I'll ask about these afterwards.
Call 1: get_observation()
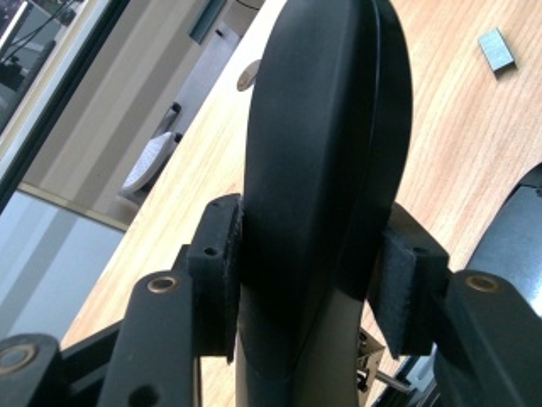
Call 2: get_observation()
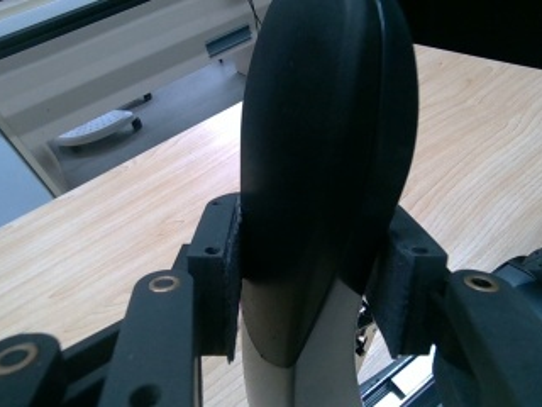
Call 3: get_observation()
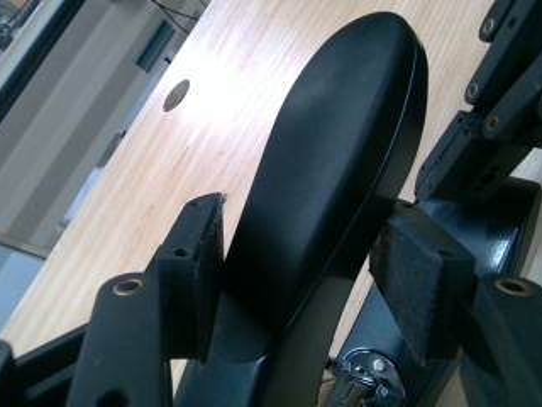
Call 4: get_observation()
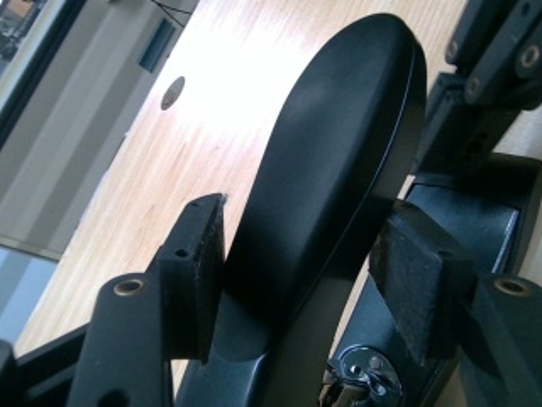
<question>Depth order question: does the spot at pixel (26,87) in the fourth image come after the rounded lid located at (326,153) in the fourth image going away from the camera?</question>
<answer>Yep</answer>
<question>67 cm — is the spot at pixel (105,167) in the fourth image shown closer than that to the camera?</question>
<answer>Nope</answer>
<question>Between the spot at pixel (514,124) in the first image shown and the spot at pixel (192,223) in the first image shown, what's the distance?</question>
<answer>Somewhere around 31.9 cm.</answer>
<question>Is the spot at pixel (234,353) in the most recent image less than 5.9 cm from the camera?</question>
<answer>Nope</answer>
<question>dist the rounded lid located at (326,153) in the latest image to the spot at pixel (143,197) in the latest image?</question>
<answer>My estimate is 35.0 cm.</answer>
